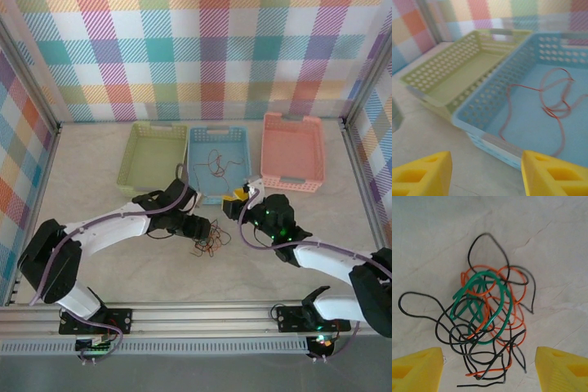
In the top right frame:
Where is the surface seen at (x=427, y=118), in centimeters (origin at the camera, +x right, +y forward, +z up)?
(-14.8, 37.3, -4.8)

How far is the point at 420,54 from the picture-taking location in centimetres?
76.2

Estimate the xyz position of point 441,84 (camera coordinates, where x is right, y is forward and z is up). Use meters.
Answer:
(-0.141, 0.463, 0.040)

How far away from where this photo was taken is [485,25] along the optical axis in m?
0.608

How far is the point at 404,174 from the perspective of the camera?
69 mm

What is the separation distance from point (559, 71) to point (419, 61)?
54.5 cm

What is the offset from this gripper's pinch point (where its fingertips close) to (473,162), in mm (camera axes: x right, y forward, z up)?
(-24, 169, -71)

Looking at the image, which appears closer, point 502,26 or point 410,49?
point 502,26

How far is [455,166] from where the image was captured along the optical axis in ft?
0.868

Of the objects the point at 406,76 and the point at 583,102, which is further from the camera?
the point at 406,76

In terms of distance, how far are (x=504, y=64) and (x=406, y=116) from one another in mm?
279

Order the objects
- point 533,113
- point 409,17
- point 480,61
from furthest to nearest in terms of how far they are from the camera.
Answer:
1. point 409,17
2. point 480,61
3. point 533,113

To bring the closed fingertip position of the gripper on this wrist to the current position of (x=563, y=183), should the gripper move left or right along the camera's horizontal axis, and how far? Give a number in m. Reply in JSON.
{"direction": "right", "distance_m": 0.030}

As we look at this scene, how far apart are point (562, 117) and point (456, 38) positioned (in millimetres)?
634

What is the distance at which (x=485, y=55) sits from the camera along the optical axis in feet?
1.741

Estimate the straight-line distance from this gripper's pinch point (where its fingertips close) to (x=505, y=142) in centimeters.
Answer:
8.9

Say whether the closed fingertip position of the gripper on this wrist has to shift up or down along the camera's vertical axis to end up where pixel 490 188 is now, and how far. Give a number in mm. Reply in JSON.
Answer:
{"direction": "down", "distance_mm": 93}

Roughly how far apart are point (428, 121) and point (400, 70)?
1.510 feet

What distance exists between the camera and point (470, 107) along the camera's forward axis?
260 millimetres

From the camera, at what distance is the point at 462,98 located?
0.282m

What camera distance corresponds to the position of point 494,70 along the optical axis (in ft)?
0.963

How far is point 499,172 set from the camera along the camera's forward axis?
0.788 feet

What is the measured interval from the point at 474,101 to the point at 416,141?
0.165 metres

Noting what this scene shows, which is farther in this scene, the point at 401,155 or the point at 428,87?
the point at 428,87

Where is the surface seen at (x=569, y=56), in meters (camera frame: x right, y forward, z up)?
(0.175, 0.360, 0.092)

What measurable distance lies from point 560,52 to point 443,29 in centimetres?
59.0

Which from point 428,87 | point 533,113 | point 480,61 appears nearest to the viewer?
point 533,113
